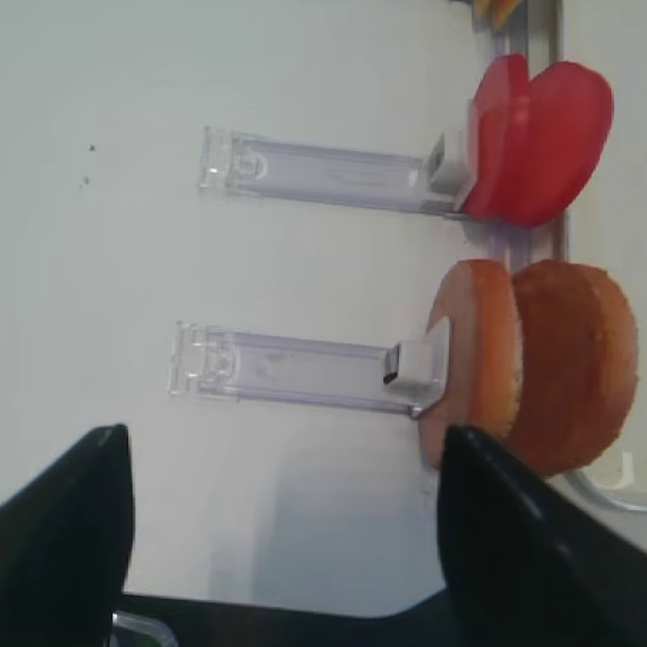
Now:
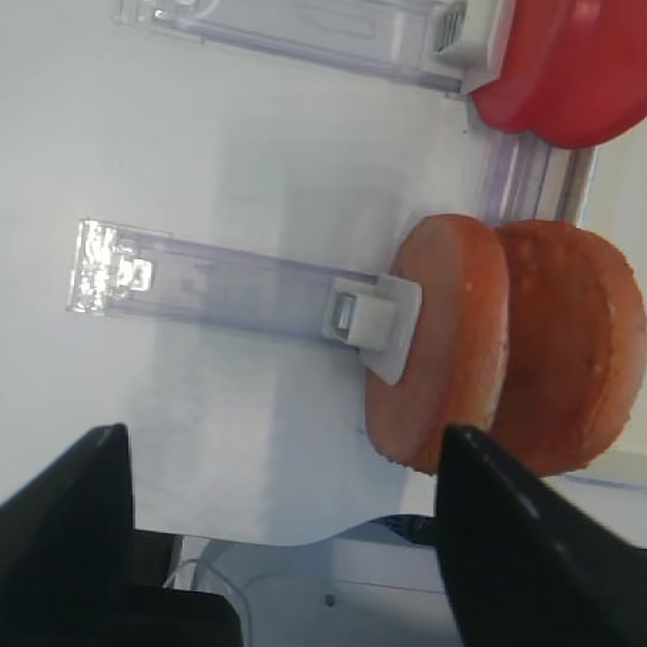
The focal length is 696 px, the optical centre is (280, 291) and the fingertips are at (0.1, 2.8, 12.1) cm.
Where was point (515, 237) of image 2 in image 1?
[517, 281]
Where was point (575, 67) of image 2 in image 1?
[524, 156]
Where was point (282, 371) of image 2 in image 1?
[348, 437]
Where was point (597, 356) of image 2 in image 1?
[596, 329]
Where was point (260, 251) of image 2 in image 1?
[318, 339]
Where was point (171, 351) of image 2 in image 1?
[253, 427]
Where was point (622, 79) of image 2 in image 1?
[560, 159]
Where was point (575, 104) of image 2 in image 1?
[532, 185]
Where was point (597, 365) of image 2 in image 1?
[597, 335]
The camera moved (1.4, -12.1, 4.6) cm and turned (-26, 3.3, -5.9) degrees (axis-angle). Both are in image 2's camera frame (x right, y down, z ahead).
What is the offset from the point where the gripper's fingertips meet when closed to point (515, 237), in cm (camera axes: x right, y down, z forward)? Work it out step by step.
In image 1: (517, 281)
Lens distortion: small
Without the rotation = (517, 281) rotated by (26, -3.3, 5.9) degrees = (513, -30)
Disparity in y = -30 - 237 = -267 px
Pixels from centre = -30 - 291 = -321 px
Depth = (focal length * move down - pixels from centre * move ahead) / disparity = (696 * (-12.1) - (-321) * 4.6) / (-267) = (-8421.6 - (-1476.6)) / (-267) = -6945 / (-267) = 26.0 cm
Right of the camera = (x - centre x) * depth / focal length = (515 - 280) * 26.0 / 696 = 8.8 cm
Down from the camera = (y - centre y) * depth / focal length = (237 - 291) * 26.0 / 696 = -2.0 cm
Offset = (right, down, depth) - fingertips = (8.8, -2.0, 26.0) - (0.1, 2.8, 12.1) = (8.7, -4.8, 13.9) cm
Between the fingers? no
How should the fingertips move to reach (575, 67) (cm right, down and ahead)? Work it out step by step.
In image 1: (524, 156)
Lens distortion: small
Without the rotation = (524, 156) rotated by (26, -3.3, 5.9) degrees = (559, -192)
Disparity in y = -192 - 67 = -259 px
Pixels from centre = -192 - 291 = -483 px
Depth = (focal length * move down - pixels from centre * move ahead) / disparity = (696 * (-12.1) - (-483) * 4.6) / (-259) = (-8421.6 - (-2221.8)) / (-259) = -6199.8 / (-259) = 23.9 cm
Right of the camera ~ 10.0 cm
Down from the camera ~ -7.6 cm
Offset = (right, down, depth) - fingertips = (10.0, -7.6, 23.9) - (0.1, 2.8, 12.1) = (9.9, -10.4, 11.8) cm
Between the fingers? no
